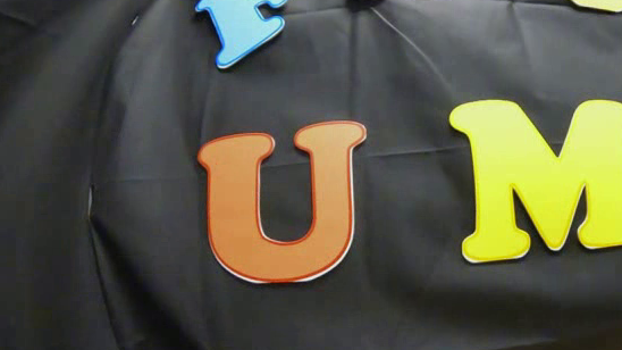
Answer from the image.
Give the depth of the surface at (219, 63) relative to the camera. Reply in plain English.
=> The camera is separated from the surface at (219, 63) by 68.1 cm.
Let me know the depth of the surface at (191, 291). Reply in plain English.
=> Looking through the camera, the surface at (191, 291) is about 59.5 cm away.
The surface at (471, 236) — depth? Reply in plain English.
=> In this image, the depth of the surface at (471, 236) is roughly 49.2 cm.
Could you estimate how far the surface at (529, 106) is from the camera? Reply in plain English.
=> The camera is separated from the surface at (529, 106) by 51.9 cm.
